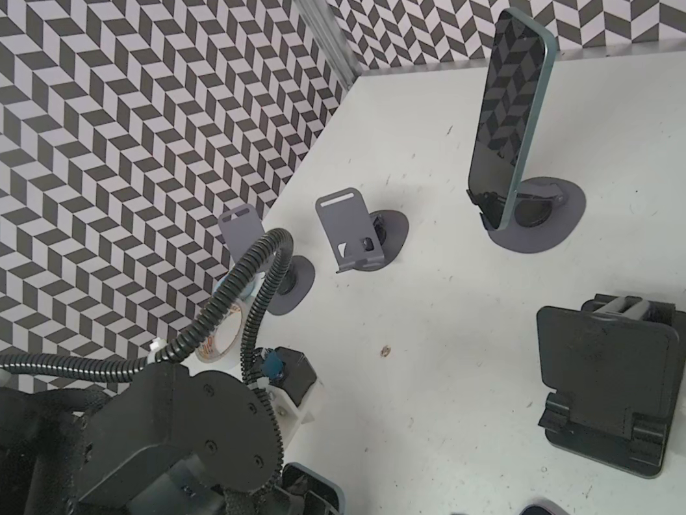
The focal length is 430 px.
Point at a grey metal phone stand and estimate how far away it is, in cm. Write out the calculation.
Position in the image: (364, 234)
Edge pixels: (352, 187), (381, 268)
Apparent size = sqrt((381 - 352)^2 + (268 - 187)^2) = 86 px
Actual size ≈ 8.8 cm
Distance = focal length * actual size / apparent size = 430 * 8.8 / 86 = 44.0 cm
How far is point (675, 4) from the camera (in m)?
0.42
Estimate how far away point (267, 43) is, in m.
0.68
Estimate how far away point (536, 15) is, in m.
0.51
